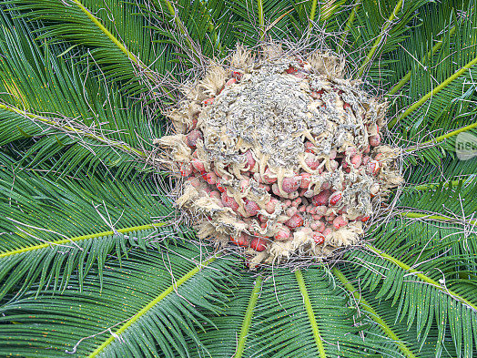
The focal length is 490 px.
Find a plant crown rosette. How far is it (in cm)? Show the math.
Position in the image: (280, 153)
Endpoints: (167, 117), (391, 189)
Span in pixels = √((391 - 167)² + (189 - 117)²) = 235 px
Real span ≈ 35.0 cm
Distance = focal length × real span / span in pixels = 490 × 35.0 / 235 = 73.0 cm
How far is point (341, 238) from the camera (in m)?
0.720
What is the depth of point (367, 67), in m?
0.844
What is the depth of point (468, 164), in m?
0.746
